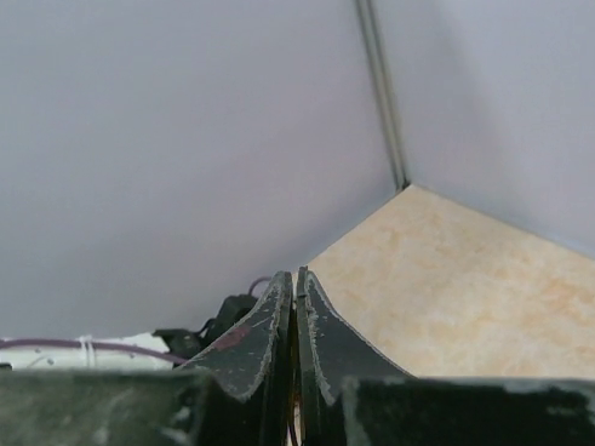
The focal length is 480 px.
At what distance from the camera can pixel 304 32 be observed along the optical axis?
2.870 feet

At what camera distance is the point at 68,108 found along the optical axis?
0.703 m

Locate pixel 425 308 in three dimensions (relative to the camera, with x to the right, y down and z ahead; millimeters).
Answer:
(230, 153, 847)

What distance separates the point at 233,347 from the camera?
0.287 feet

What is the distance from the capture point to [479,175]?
950mm

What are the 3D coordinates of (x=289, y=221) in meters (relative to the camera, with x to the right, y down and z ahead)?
(-0.018, -0.004, 1.024)

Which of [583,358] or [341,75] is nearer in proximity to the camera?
[583,358]

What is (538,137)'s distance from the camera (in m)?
0.787

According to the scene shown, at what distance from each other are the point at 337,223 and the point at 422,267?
255 millimetres

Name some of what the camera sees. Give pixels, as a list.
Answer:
- thin orange wire [293, 441]

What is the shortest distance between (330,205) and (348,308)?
0.271 metres

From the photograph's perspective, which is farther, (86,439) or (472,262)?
(472,262)

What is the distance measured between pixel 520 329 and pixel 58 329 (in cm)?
77.4

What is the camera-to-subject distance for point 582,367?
2.233 ft

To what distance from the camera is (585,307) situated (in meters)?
0.753

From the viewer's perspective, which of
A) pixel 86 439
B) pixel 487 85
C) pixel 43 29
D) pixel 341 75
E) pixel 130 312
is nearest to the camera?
pixel 86 439

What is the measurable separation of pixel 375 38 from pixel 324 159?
0.266 m

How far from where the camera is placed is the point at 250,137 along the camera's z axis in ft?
2.938
